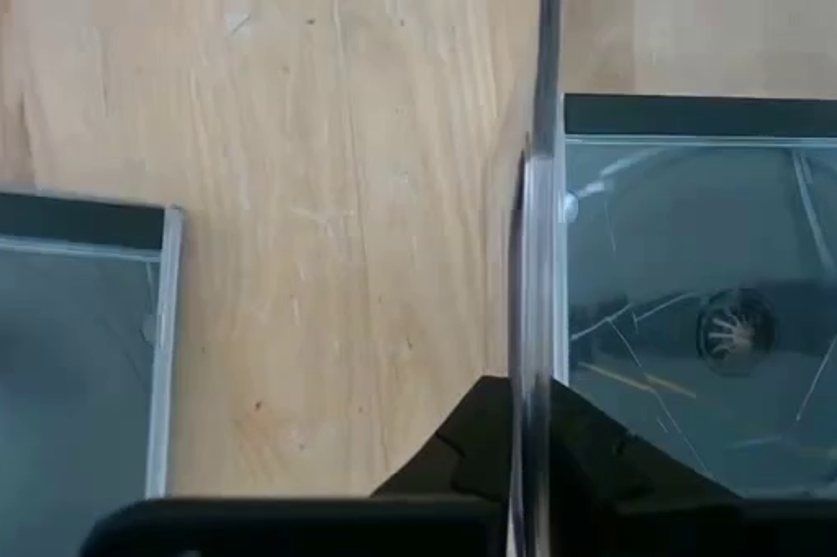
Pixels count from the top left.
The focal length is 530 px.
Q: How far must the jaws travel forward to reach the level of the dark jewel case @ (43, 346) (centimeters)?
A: 3.8 centimeters in the pointing direction.
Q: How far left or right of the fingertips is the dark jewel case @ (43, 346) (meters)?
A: 0.129 meters to the left.
